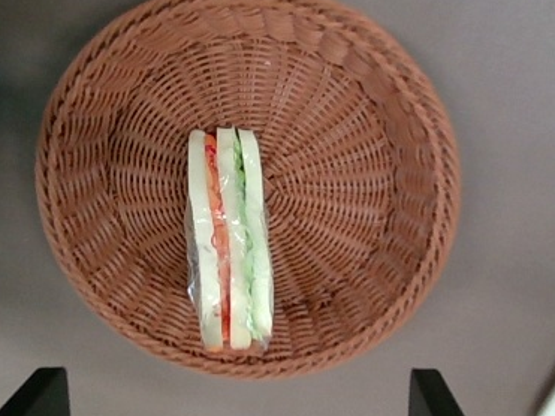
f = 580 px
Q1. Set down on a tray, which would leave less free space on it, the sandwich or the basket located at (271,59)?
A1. the basket

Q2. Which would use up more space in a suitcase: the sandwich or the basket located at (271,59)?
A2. the basket

